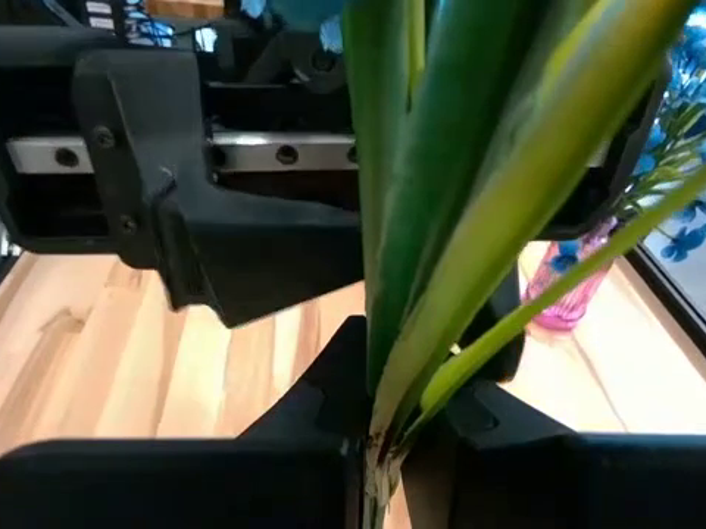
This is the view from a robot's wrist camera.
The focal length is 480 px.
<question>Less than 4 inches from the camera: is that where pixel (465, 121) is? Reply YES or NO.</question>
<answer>YES</answer>
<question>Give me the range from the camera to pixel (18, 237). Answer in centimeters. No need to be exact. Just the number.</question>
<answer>13</answer>
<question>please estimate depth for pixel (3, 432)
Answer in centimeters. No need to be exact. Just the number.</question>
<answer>35</answer>
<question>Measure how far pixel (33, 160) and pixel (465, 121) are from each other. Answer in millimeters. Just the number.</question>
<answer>120</answer>
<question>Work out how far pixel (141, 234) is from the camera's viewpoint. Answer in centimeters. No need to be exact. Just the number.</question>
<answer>12</answer>
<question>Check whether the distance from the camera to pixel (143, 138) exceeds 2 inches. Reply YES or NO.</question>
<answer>YES</answer>
